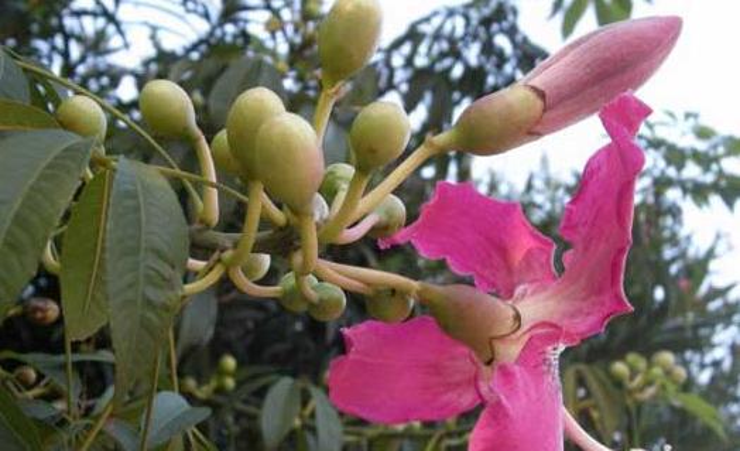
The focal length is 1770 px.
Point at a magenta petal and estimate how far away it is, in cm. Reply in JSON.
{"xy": [599, 229], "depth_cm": 51.9}
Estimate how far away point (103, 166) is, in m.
0.51
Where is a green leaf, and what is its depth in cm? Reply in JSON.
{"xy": [141, 269], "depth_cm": 46.4}
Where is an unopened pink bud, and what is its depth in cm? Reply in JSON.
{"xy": [600, 68], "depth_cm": 52.1}
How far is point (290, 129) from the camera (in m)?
0.48
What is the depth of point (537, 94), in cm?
52.6
